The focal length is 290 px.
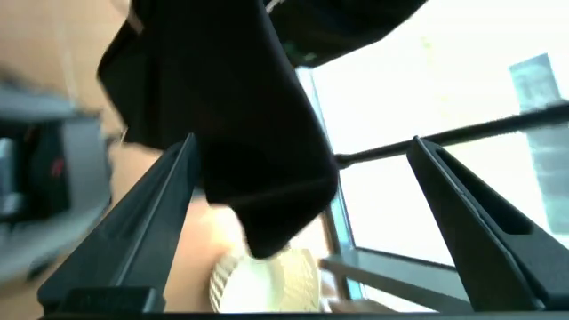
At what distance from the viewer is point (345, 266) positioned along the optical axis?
1.23m

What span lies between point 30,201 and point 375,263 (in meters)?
1.18

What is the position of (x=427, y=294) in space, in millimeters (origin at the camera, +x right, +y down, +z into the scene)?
(454, 406, 861)

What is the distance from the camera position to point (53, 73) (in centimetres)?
101.3

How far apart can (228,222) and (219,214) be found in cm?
5.3

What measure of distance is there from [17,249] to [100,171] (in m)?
0.27

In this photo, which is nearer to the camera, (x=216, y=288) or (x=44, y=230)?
(x=44, y=230)

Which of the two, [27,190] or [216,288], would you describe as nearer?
[27,190]

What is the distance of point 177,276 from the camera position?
1.10 meters

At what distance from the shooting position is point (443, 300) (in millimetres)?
814

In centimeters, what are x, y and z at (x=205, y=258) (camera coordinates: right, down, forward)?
(-29.5, 39.1, 115.9)

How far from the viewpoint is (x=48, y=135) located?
0.80 metres

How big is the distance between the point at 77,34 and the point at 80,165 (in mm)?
574

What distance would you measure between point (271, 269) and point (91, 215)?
706mm

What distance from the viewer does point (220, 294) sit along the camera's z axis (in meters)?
1.08

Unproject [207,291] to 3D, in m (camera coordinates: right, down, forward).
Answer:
(-0.284, 0.519, 1.144)

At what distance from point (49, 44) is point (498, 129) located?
52.34 inches

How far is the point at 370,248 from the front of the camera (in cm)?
131.0

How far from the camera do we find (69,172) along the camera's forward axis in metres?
0.80

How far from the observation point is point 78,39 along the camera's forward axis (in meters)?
1.06
